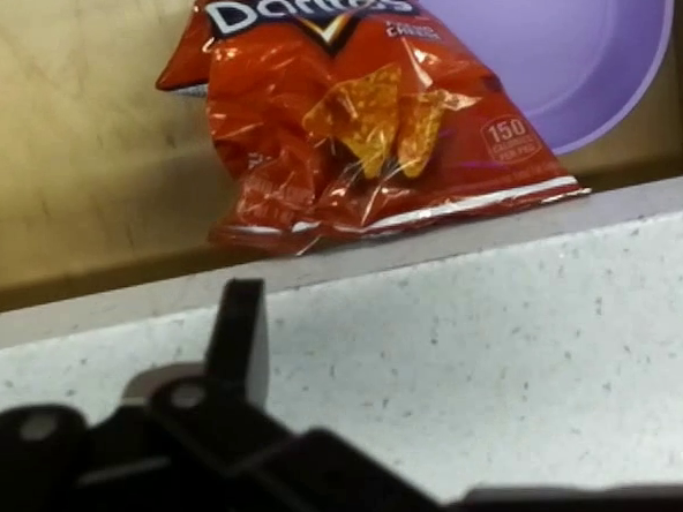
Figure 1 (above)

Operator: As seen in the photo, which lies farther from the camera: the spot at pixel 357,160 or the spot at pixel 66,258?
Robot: the spot at pixel 66,258
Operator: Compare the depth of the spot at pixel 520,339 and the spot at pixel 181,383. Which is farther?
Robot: the spot at pixel 520,339
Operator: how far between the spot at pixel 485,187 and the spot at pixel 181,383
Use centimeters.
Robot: roughly 19.2 cm
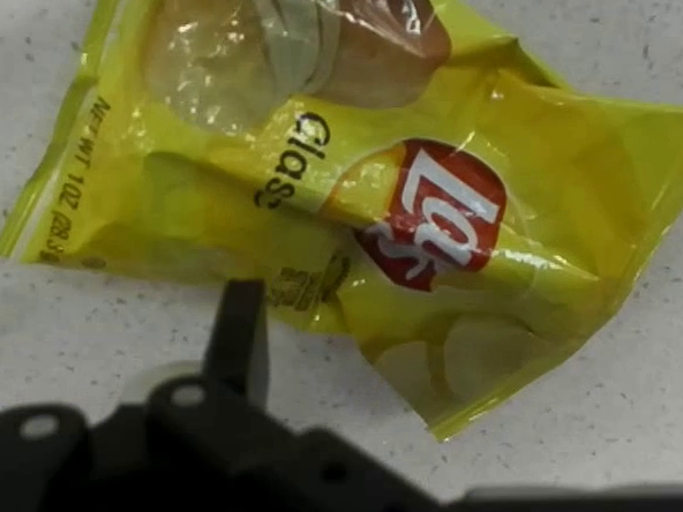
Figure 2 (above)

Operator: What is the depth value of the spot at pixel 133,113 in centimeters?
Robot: roughly 21.0 cm
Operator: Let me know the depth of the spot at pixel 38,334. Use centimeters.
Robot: roughly 26.5 cm
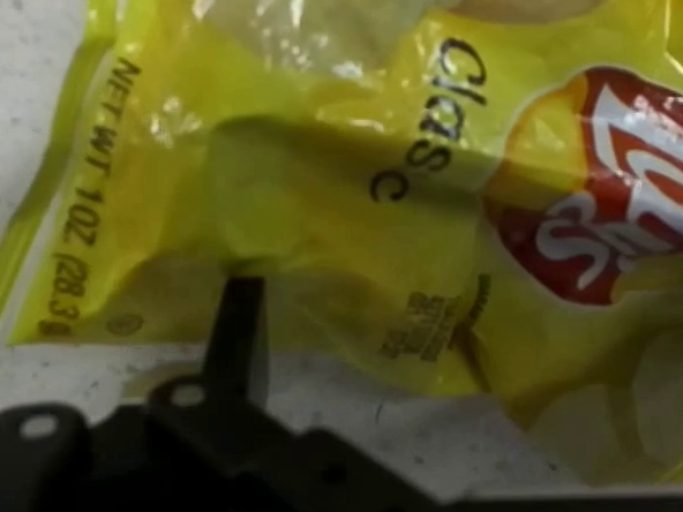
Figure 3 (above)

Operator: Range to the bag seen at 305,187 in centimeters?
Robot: roughly 13.8 cm
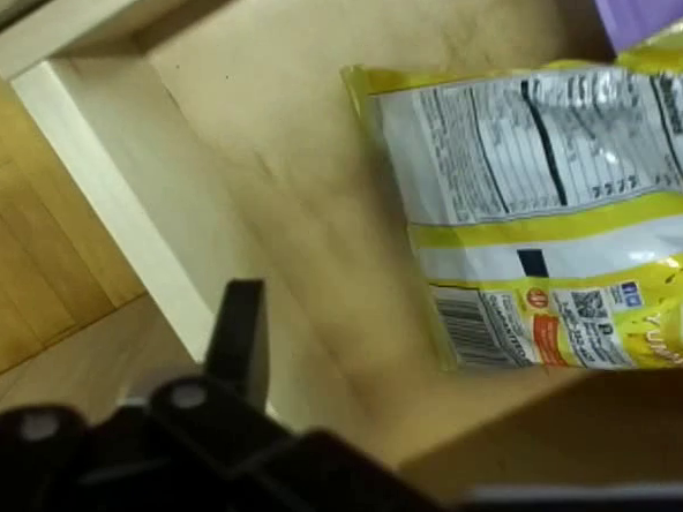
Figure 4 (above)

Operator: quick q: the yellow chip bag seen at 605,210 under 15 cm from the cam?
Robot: no
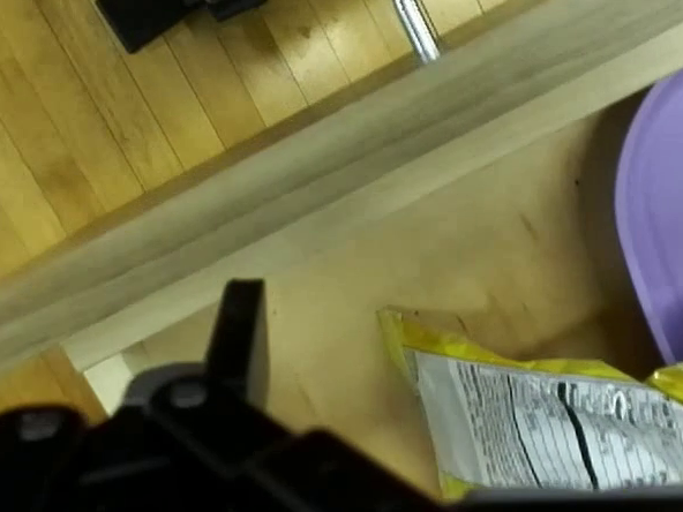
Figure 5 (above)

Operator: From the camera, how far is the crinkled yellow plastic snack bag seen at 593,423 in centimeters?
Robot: roughly 27.3 cm
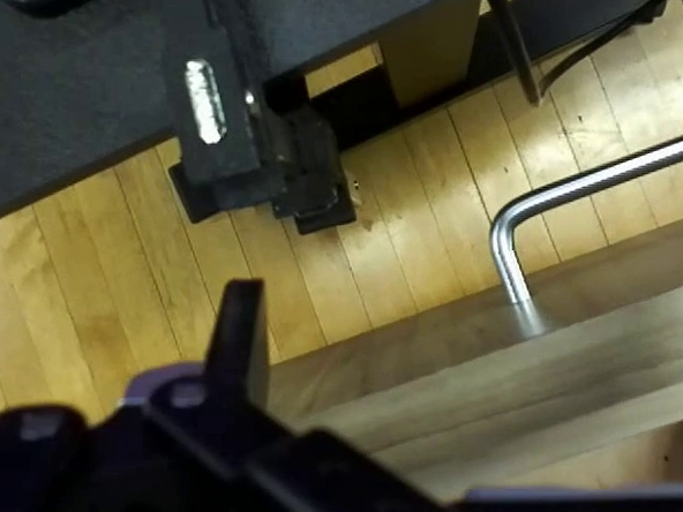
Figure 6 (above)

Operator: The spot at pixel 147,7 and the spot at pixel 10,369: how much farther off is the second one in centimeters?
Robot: roughly 88.2 cm
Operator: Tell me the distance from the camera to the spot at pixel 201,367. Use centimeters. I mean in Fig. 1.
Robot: roughly 12.8 cm
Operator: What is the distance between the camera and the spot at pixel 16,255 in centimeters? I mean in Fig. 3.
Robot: roughly 17.1 cm
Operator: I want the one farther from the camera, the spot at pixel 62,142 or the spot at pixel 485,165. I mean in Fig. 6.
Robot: the spot at pixel 485,165
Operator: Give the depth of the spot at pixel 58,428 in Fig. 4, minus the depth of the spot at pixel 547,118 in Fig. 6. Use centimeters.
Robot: -93.9 cm
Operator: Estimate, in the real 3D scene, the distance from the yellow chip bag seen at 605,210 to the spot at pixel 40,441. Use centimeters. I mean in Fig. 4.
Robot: roughly 19.8 cm
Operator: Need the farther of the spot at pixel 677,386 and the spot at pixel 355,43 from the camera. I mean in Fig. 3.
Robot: the spot at pixel 677,386
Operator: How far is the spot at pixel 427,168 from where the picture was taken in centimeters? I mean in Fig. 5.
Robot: roughly 20.6 cm
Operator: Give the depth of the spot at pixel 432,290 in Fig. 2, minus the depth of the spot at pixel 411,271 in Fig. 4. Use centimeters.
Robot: -11.4 cm
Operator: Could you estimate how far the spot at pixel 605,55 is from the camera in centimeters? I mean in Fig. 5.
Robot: roughly 19.6 cm
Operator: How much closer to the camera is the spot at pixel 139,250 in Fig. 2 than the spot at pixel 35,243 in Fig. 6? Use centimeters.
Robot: 86.9 cm
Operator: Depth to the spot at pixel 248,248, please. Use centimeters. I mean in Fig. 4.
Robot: roughly 32.8 cm
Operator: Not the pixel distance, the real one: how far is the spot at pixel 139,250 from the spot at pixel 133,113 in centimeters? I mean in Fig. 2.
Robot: roughly 4.1 cm
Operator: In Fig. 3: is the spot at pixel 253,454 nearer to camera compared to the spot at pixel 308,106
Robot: yes
